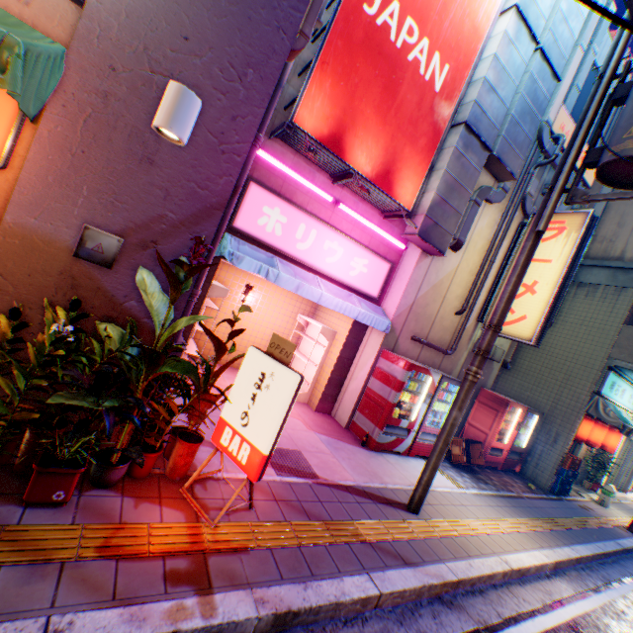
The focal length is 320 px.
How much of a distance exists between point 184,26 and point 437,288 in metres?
6.81

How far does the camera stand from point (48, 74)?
2.45 metres

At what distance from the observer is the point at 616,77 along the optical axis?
4672mm

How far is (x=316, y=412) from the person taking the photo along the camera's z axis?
7.69 meters

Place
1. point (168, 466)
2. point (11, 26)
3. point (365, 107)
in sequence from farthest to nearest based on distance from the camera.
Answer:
1. point (365, 107)
2. point (168, 466)
3. point (11, 26)

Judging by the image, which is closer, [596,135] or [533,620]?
[533,620]

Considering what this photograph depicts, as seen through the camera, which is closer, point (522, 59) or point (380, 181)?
point (380, 181)

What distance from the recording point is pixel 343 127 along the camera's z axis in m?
5.54

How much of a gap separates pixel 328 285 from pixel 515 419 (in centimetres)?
724

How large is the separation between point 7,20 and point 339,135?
14.0ft

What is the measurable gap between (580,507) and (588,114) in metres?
10.3

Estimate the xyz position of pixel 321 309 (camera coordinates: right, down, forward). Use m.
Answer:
(0.15, -0.21, 9.01)

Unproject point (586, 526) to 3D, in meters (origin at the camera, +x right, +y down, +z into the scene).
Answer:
(6.60, 5.15, 7.75)

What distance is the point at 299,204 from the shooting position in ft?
20.6

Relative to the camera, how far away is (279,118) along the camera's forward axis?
5746mm

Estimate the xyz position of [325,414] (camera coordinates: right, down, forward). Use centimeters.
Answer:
(23, 244, 785)

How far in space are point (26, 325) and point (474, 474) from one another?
946 centimetres

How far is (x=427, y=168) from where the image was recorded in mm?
6594

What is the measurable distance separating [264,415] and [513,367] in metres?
11.0

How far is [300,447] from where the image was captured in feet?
18.2

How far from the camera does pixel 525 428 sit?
32.9 ft

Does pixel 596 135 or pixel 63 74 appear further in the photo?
pixel 596 135

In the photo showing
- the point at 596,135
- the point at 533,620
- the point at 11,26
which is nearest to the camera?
the point at 11,26
